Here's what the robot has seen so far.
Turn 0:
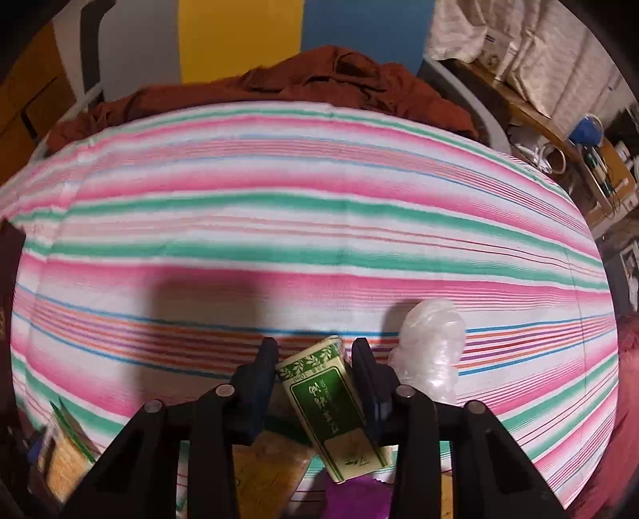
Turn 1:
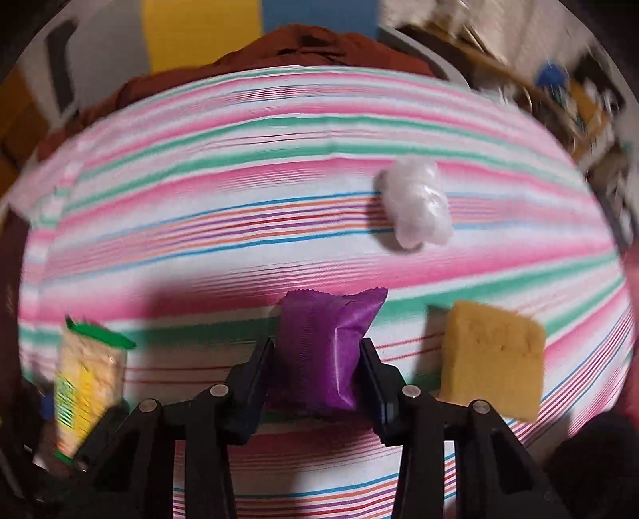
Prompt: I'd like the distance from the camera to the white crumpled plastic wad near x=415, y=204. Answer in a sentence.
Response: It's 13.0 cm away.

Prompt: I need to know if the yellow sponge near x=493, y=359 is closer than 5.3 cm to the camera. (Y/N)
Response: N

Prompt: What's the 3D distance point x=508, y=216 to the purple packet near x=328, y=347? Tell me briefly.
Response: Roughly 21.6 cm.

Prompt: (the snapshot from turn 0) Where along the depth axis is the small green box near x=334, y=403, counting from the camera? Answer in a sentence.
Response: It's about 9.6 cm away.

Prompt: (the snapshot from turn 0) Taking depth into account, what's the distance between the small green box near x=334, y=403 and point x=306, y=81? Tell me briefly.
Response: ~41.5 cm

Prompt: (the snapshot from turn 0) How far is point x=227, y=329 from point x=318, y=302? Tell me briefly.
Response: approx 6.0 cm

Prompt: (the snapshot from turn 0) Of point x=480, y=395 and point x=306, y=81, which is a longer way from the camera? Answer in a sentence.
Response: Point x=306, y=81 is farther.

